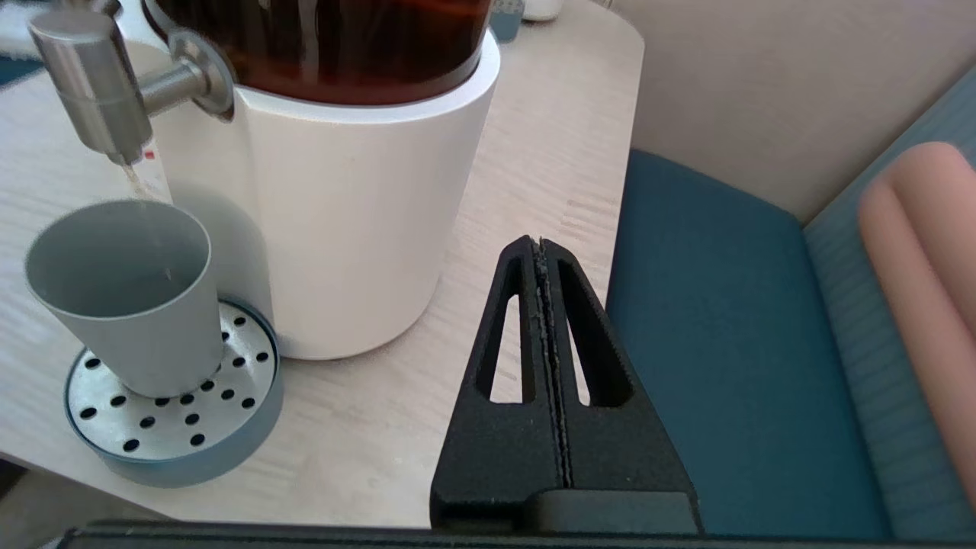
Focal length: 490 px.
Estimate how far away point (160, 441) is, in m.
0.288
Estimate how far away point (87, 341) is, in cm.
23.8
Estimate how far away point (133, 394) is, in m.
0.301
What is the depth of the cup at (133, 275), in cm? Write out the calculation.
Actual size: about 11.4 cm
Edge pixels: (71, 213), (220, 361)
Size in the image = sqrt((220 - 71)^2 + (361 - 213)^2) = 210 px
Distance from the camera = focal length * actual size / size in the image = 490 * 11.4 / 210 = 26.6 cm
